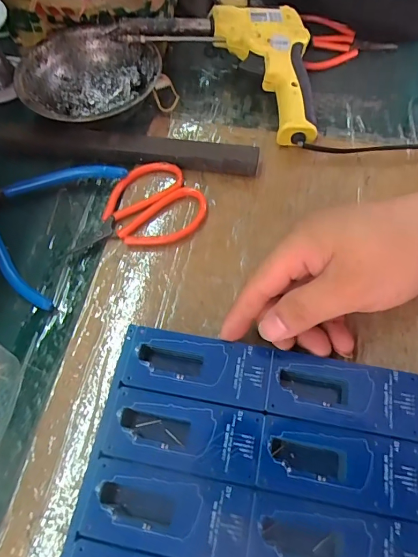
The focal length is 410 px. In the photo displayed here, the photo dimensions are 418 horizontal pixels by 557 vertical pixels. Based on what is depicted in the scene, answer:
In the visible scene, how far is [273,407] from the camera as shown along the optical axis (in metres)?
0.250

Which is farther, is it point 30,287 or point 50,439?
point 30,287

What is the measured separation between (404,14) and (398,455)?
41.6 cm

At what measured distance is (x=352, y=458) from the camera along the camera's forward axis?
0.236m

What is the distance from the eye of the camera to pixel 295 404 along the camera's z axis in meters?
0.250

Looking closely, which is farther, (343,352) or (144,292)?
(144,292)

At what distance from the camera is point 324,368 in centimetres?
26.0

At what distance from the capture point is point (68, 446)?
0.854ft

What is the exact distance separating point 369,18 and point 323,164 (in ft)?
0.564

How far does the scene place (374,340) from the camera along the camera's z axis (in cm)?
29.0

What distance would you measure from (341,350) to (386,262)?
73mm

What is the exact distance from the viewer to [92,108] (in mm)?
373

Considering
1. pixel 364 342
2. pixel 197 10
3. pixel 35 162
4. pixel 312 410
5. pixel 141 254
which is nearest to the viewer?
pixel 312 410

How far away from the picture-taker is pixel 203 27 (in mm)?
385

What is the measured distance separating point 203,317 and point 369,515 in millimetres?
152

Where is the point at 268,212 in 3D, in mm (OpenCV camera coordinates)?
(48, -53, 334)

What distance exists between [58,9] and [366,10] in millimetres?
292

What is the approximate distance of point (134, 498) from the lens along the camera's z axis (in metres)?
0.230

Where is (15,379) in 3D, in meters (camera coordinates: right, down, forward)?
(-0.133, 0.069, 0.284)

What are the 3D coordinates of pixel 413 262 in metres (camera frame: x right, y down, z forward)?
(0.109, -0.009, 0.220)

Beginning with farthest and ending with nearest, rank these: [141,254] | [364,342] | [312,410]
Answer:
[141,254]
[364,342]
[312,410]
